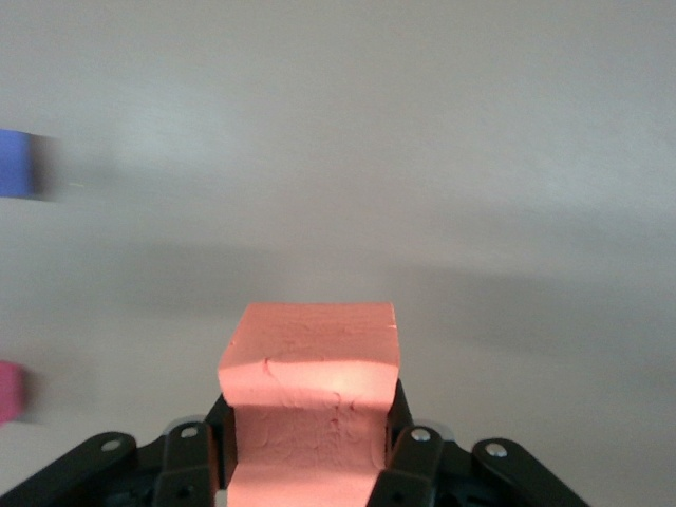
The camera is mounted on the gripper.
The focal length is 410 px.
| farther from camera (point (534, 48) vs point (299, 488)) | point (534, 48) |
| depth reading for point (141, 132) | 37 centimetres |
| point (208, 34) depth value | 35 centimetres |
